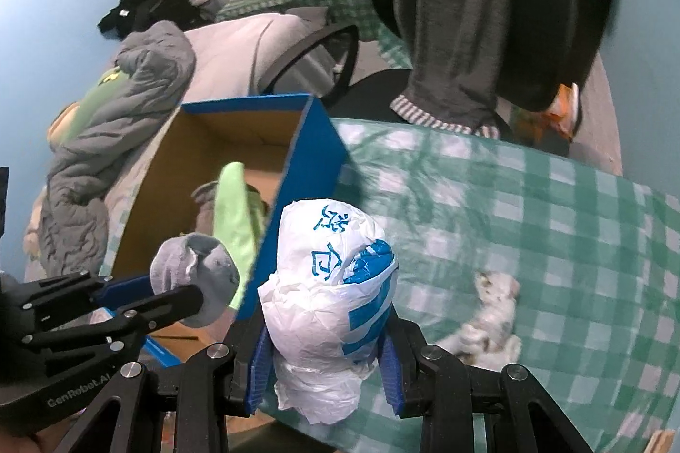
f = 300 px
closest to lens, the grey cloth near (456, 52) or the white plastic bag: the white plastic bag
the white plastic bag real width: 42mm
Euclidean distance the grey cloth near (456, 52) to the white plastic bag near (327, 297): 594mm
